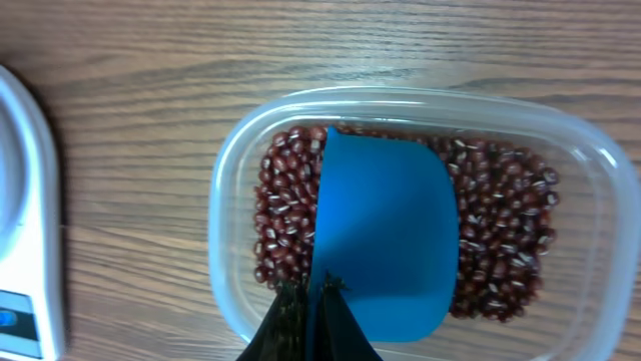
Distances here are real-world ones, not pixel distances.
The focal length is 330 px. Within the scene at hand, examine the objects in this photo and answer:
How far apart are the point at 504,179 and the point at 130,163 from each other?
0.224 m

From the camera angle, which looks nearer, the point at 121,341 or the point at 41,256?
the point at 41,256

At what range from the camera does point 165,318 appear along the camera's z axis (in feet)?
0.760

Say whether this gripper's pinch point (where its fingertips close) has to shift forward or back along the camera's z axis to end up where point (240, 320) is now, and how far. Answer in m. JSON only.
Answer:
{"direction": "forward", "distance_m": 0.046}

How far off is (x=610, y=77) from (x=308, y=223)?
0.574ft

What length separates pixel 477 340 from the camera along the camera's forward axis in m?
0.199

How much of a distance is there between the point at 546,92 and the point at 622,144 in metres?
0.048

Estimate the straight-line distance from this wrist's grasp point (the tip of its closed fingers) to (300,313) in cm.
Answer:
2.4

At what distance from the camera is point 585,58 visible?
170 mm

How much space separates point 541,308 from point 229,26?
25.1cm

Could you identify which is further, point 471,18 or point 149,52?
point 149,52

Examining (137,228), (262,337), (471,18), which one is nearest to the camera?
(262,337)

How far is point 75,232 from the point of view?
0.768 feet

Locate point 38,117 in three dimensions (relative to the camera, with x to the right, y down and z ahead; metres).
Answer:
(-0.184, -0.040, 0.211)

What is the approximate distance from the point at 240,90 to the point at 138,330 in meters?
0.190

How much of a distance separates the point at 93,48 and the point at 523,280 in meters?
0.284

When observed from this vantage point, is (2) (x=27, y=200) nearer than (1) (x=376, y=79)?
No

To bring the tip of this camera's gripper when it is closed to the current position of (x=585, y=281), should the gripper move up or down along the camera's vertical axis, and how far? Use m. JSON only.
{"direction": "down", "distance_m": 0.024}

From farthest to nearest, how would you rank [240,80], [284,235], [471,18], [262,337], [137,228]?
[137,228]
[240,80]
[471,18]
[284,235]
[262,337]

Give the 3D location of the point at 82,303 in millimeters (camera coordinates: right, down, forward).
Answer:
(-177, 93, 242)

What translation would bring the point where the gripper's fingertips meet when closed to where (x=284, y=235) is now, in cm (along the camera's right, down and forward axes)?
(-1.5, -0.8, 5.9)

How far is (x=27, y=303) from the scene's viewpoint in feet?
0.736

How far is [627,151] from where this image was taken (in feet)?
0.562

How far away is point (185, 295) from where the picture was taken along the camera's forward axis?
0.744 feet

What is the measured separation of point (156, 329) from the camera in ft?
0.769

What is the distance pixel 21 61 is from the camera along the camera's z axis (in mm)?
222

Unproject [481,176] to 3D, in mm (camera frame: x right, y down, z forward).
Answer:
(74, -1, 147)
